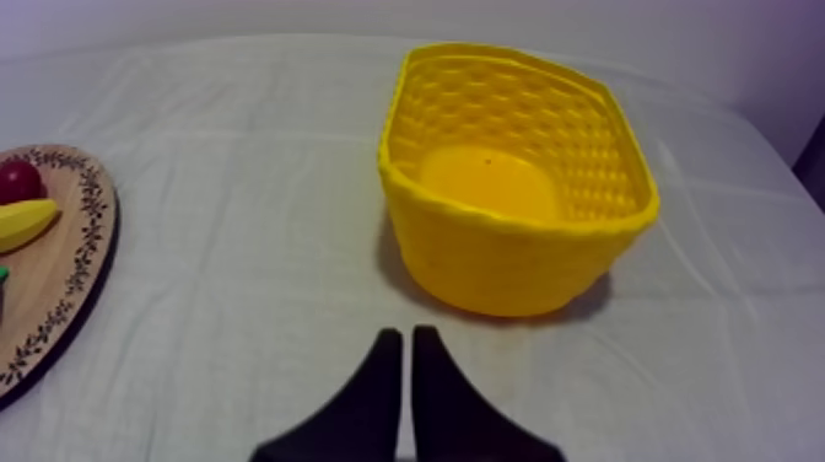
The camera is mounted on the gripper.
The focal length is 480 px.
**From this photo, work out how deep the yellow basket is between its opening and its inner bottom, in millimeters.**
approx. 100 millimeters

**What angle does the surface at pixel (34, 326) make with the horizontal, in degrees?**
approx. 10°

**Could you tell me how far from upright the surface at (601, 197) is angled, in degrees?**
approx. 12°

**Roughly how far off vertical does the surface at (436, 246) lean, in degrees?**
approx. 10°

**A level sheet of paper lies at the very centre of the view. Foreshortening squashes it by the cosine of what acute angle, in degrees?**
approx. 44°

